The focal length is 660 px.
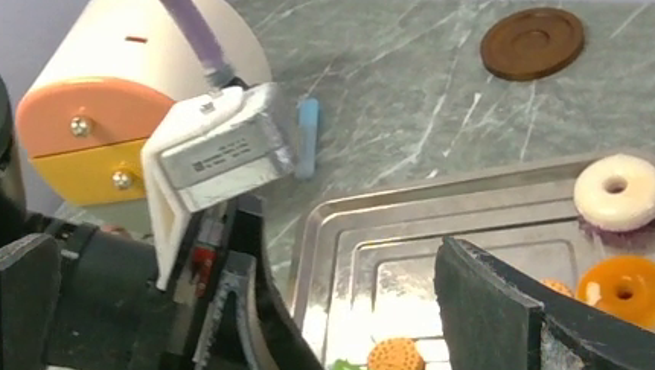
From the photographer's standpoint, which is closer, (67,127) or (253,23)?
(67,127)

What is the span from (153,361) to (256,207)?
7.6 cm

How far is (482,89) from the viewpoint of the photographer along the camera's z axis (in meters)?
0.752

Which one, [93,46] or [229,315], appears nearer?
[229,315]

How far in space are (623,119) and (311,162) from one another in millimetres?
326

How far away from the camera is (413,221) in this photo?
26.32 inches

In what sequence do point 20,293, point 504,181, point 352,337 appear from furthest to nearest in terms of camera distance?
1. point 504,181
2. point 352,337
3. point 20,293

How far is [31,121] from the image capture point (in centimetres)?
63.5

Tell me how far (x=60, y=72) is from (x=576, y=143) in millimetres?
503

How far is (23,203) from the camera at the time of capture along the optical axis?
225 mm

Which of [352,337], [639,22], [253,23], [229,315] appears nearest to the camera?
[229,315]

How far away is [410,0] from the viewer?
91.1 cm

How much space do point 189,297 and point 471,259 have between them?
0.426 feet

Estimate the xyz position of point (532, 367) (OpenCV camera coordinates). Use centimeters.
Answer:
(2.9, 2.6, 9.7)

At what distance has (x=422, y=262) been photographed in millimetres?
636

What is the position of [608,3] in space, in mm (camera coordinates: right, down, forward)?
(313, -204, 763)

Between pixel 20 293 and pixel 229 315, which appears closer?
pixel 20 293

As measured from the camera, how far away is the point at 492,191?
2.159 feet

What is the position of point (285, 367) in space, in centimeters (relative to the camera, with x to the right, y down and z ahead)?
(-1.9, 8.1, 29.3)

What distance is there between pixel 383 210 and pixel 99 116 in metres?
0.299

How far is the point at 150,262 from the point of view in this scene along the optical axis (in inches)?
10.11

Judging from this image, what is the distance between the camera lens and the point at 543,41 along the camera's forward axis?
0.750m

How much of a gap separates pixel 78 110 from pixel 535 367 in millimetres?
590
